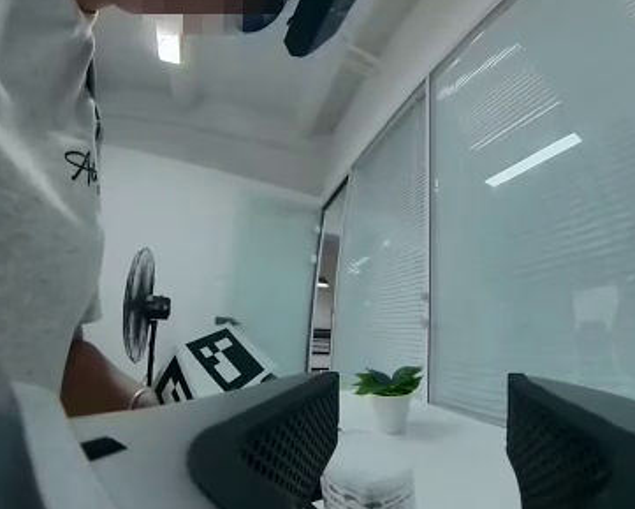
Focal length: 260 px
the plant located at (386, 391) distance to camera:
57.0 cm.
pixel (528, 229) camera depth:
52.0 cm.
pixel (421, 277) depth estimate:
93.9 cm.
which nearer pixel (234, 134) or pixel (604, 316):
Pixel (604, 316).
pixel (433, 46) depth (from camera):
116.3 cm.
line length pixel (421, 277) to pixel (234, 134):
287.4 cm.
closer to viewer pixel (287, 169) vs pixel (289, 448):
Pixel (289, 448).
